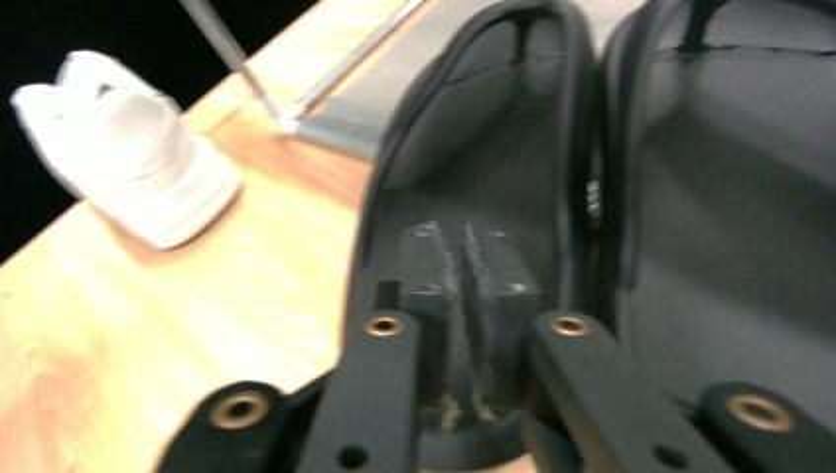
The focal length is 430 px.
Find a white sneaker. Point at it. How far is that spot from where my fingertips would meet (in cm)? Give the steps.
Where the fingertips would meet: pixel (450, 261), depth ~ 11.2 cm
White sneaker: pixel (123, 154), depth ~ 25.4 cm
Ahead = object depth - fingertip depth = 25.4 - 11.2 = 14.2 cm
Right of the fingertips ~ -18.4 cm
Down from the fingertips ~ -5.5 cm
Total distance = sqrt(ahead**2 + right**2 + down**2) = sqrt(14.2**2 + (-18.4)**2 + (-5.5)**2) = 23.9 cm
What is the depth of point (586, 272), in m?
0.16
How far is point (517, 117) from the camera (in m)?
0.23
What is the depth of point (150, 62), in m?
0.61
